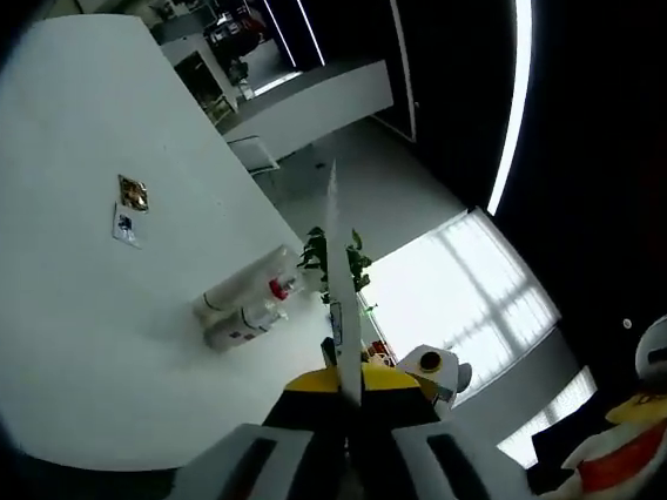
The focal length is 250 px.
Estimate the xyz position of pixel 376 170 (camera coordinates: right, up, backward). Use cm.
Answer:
(59.9, 112.4, -335.3)

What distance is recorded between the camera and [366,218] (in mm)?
3032

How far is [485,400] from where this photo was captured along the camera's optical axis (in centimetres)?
173.2

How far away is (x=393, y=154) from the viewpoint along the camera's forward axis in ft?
11.31

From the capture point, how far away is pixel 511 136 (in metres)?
1.43

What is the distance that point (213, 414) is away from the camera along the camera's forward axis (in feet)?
0.79

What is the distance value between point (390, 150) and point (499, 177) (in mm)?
1960

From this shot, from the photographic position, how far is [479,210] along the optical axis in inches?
106.39

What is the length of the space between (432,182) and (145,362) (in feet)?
11.21

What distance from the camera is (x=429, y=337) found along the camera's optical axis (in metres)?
2.26

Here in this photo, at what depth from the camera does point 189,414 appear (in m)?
0.21

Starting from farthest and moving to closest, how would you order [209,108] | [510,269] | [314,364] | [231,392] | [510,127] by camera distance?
[209,108]
[510,269]
[510,127]
[314,364]
[231,392]

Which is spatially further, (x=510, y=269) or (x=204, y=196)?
(x=510, y=269)

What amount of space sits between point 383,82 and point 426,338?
3124 mm

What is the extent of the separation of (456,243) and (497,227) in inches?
23.69

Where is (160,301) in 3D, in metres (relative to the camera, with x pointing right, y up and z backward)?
(-0.237, -0.068, -0.273)

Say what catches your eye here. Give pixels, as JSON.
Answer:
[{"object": "thin sheet", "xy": [332, 276]}, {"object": "packet", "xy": [133, 193]}]

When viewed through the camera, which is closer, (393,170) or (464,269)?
(464,269)
